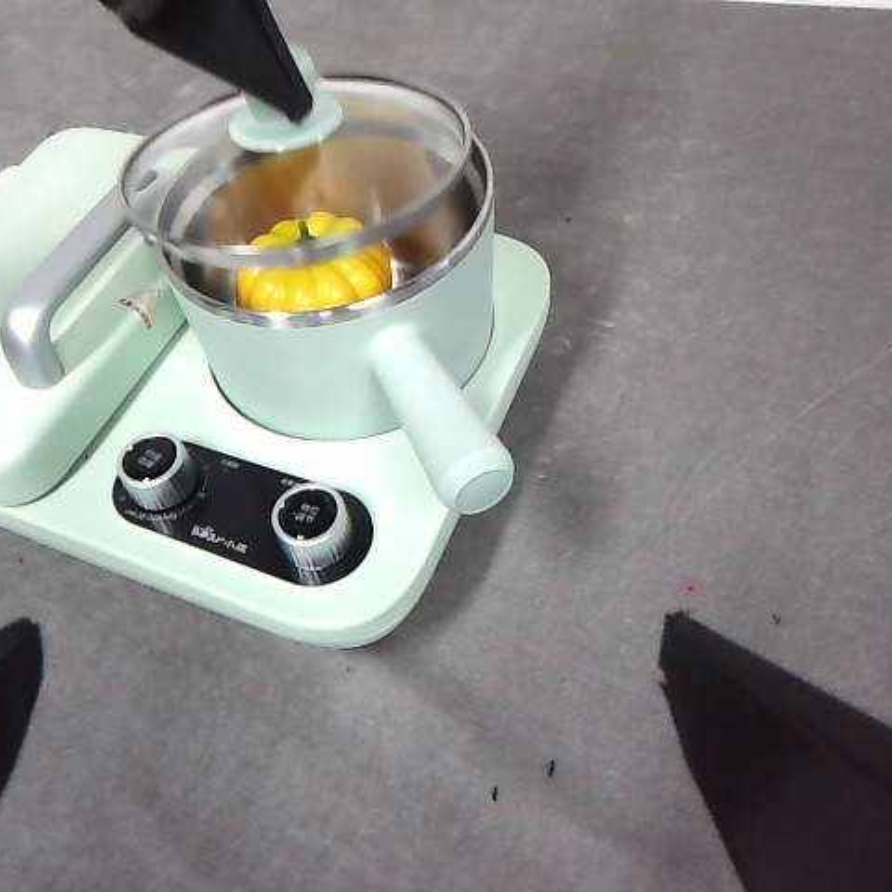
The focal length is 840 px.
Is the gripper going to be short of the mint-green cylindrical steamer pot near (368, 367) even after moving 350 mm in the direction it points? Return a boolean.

False

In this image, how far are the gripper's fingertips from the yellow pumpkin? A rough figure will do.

288 mm.

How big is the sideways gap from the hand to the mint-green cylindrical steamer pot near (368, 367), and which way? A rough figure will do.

8 mm right.

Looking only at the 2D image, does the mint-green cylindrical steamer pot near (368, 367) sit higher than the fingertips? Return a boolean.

True.

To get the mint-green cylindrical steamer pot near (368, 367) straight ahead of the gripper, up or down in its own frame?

Down.

